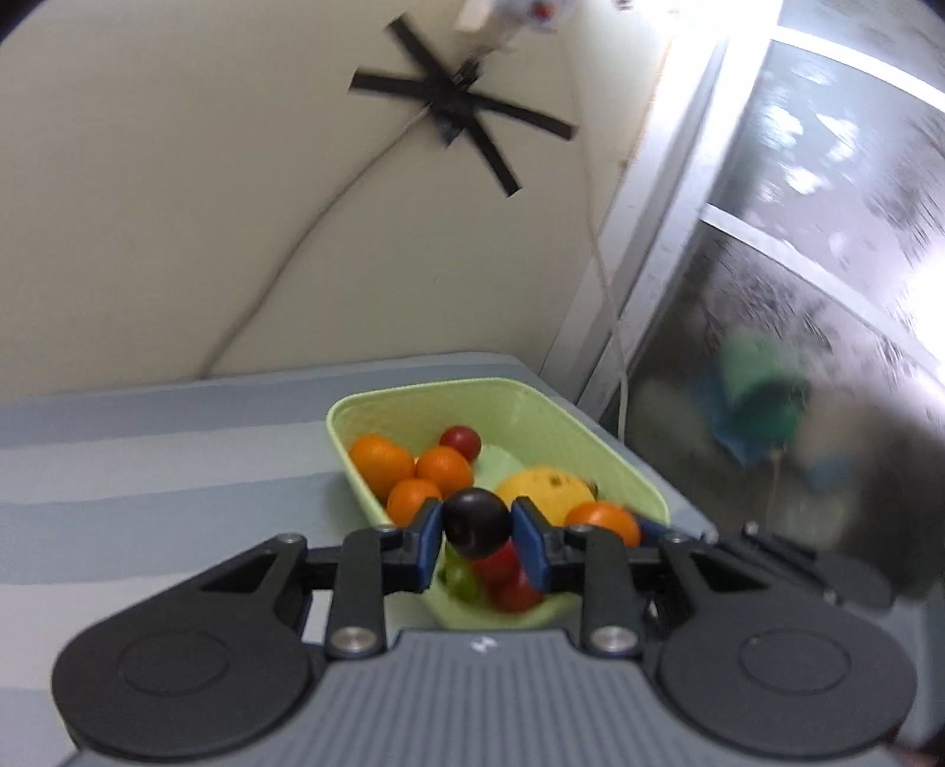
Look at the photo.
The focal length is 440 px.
The red fruit at pixel <464, 438> doesn't move, so does the dark fruit at pixel <477, 520> have to travel farther from the camera or closer to the camera to get to it?
Answer: farther
Toward the dark fruit at pixel <477, 520>: does the big yellow fruit at pixel <556, 491> go closer to the camera or farther from the camera?
Answer: closer
The light green basket at pixel <513, 416> stays put; to reach it, must the dark fruit at pixel <477, 520> move farther from the camera or closer to it?
Answer: farther
I need to know whether the dark fruit at pixel <477, 520> is narrow enough for fingers that open to 0.011 meters. Is it?
Answer: no
Against the small orange at pixel <382, 462>, is the big yellow fruit at pixel <556, 491> positioned right or left in this shot?
Answer: right
